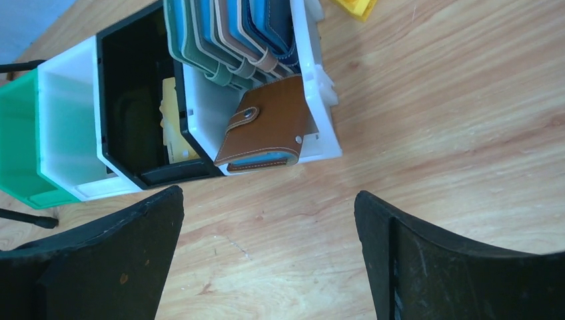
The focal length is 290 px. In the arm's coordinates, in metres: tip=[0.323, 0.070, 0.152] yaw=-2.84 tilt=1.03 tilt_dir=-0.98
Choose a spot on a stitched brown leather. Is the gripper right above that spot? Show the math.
Stitched brown leather: at (262, 136)
Where the gripper would land: (336, 188)
Gap right in the image ≈ -0.044 m
Gap up in the image ≈ 0.043 m
Image right, in the arm's axes = (cos(yaw), sin(yaw)) = (cos(-2.84), sin(-2.84)) = (-0.955, -0.297)
Image up, in the arm's axes = (-sin(yaw), cos(yaw)) = (0.297, -0.955)
Move = gap right * image right + gap up * image up = -0.044 * (-0.955, -0.297) + 0.043 * (0.297, -0.955) = (0.055, -0.028) m
New position = tip + move = (0.323, 0.070) + (0.055, -0.028) = (0.378, 0.042) m
Distance to move = sqrt(0.055^2 + (-0.028)^2) = 0.062 m
Lined up (within 0.02 m)? 0.062 >= 0.02, so no
